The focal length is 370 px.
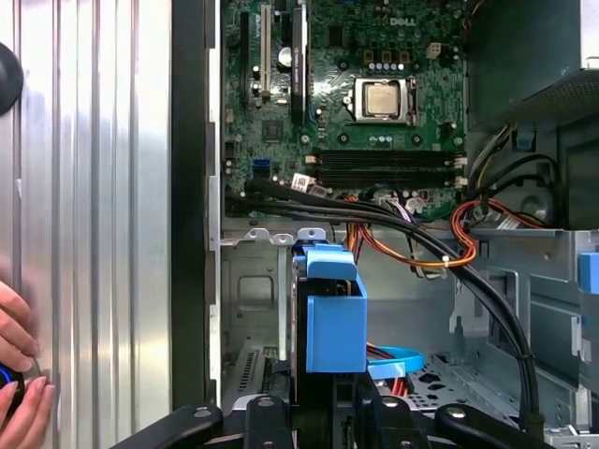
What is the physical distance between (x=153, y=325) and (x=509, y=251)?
1.131 ft

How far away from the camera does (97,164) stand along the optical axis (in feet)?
1.248

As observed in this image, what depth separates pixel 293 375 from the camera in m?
0.131

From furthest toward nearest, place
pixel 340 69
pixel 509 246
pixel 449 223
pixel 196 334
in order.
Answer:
pixel 340 69 > pixel 449 223 > pixel 509 246 > pixel 196 334

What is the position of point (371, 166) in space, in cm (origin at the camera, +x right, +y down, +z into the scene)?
(7.1, -6.2, 36.8)

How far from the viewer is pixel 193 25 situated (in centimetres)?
21.2

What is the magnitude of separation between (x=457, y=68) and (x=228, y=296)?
332 millimetres

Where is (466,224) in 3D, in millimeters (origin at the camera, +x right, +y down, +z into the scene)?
(163, -4, 360)

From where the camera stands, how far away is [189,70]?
0.211 m

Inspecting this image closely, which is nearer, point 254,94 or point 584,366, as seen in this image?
point 584,366

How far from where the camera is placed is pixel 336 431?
0.413 feet

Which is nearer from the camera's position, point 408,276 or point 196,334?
point 196,334

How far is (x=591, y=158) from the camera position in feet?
1.139

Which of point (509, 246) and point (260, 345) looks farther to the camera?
point (260, 345)

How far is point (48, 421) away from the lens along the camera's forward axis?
0.375 metres

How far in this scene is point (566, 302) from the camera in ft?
0.787

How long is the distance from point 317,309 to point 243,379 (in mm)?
215

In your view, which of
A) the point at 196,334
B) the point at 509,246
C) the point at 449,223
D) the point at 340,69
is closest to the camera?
the point at 196,334

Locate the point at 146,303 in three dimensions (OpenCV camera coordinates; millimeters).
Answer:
(-159, 78, 382)

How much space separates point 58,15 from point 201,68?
0.287m

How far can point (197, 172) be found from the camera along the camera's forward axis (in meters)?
0.212

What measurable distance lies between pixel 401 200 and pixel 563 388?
0.195 metres

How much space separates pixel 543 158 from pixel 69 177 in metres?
0.498
